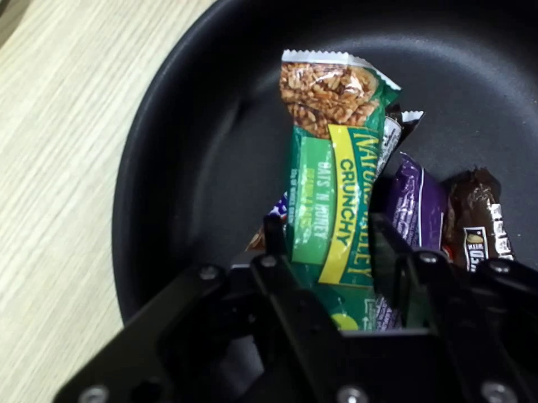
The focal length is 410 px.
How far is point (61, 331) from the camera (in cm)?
22.6
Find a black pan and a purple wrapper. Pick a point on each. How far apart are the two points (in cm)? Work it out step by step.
Black pan: pixel (495, 62), depth ~ 24.1 cm
Purple wrapper: pixel (417, 195), depth ~ 20.2 cm
Difference in the image plane ~ 10.0 cm
Depth difference = 24.1 - 20.2 = 3.9 cm
Total distance = sqrt(difference in the image plane**2 + depth difference**2) = sqrt(10.0**2 + 3.9**2) = 10.7 cm
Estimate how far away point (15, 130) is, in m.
0.238
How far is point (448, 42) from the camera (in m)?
0.244
